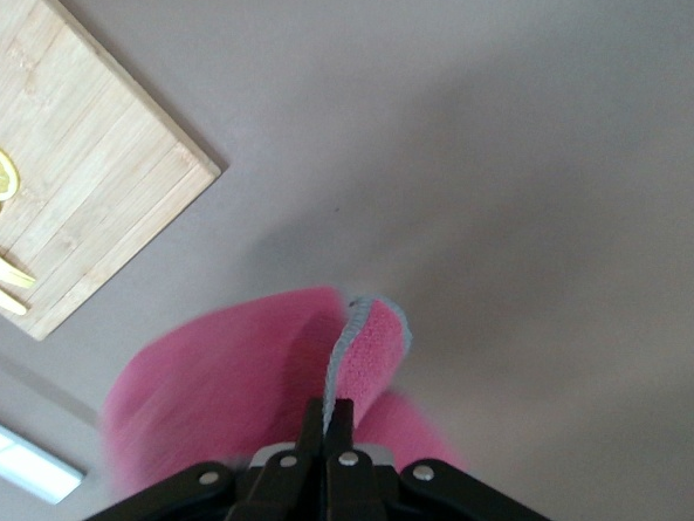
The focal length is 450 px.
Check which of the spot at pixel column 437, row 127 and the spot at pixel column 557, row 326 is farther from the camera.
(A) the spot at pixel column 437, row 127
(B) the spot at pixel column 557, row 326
(B)
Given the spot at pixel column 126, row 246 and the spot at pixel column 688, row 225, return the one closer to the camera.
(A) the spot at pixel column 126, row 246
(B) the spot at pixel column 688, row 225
(B)
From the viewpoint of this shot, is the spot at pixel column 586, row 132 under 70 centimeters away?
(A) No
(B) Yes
(B)
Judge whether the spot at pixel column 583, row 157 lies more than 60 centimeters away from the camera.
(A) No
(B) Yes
(A)
